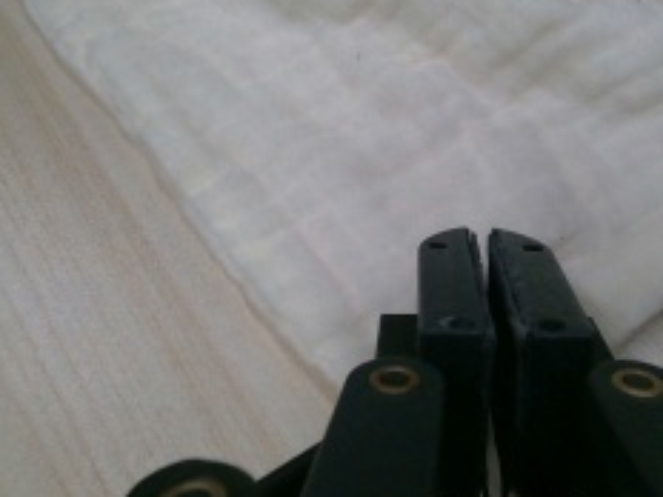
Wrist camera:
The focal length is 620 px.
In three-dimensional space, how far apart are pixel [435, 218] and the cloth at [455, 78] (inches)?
1.4 in
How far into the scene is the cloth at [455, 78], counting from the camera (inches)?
5.2 in
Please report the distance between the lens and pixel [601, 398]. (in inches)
2.4 in
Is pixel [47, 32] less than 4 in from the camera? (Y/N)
N
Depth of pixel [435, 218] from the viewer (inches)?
4.7 in
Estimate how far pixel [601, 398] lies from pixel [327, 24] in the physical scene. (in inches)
4.3 in
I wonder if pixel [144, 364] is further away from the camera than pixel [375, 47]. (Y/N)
N
